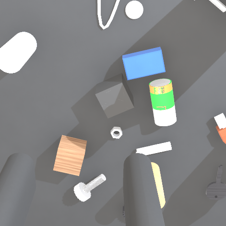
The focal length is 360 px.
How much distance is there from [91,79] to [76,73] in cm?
1.9

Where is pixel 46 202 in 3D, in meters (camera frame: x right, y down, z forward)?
(-0.092, 0.125, 0.499)

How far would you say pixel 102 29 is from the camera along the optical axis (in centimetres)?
39.6

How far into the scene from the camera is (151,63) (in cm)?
39.5

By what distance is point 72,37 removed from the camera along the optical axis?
0.401 meters

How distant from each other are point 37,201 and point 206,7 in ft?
1.094

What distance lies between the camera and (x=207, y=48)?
40.3cm

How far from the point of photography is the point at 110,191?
489 mm

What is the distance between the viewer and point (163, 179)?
47.9 cm

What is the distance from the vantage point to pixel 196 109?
435 millimetres

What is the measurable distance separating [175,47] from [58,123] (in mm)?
169

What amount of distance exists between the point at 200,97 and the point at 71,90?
155 mm

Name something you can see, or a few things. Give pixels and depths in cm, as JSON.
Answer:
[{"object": "cylinder", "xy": [16, 52], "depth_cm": 34.4}, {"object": "block", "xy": [114, 95], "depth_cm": 39.4}, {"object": "coin", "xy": [134, 9], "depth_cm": 38.5}, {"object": "hex key", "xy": [217, 4], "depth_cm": 37.8}, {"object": "battery", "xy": [163, 102], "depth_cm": 40.4}, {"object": "nut", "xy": [115, 135], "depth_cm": 44.8}]

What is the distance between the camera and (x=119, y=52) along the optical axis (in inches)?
16.02

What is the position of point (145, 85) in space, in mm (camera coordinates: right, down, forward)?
(38, -32, 423)
